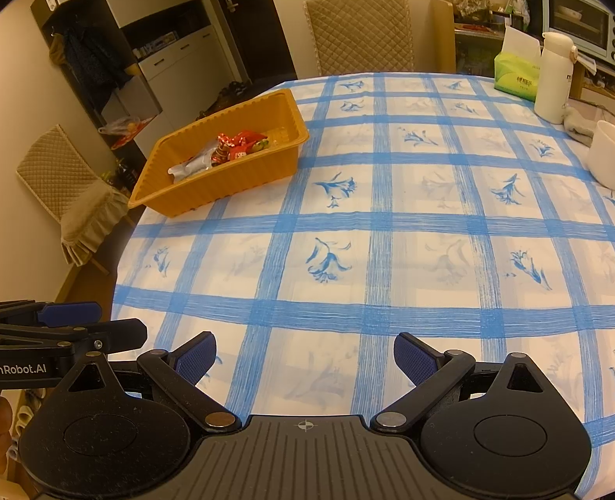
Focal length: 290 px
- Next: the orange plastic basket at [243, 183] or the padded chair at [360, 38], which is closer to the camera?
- The orange plastic basket.
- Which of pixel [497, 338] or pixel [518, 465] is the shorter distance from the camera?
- Pixel [518, 465].
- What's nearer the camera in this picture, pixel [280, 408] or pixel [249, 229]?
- Pixel [280, 408].
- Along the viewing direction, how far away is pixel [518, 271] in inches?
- Approximately 9.4 inches.
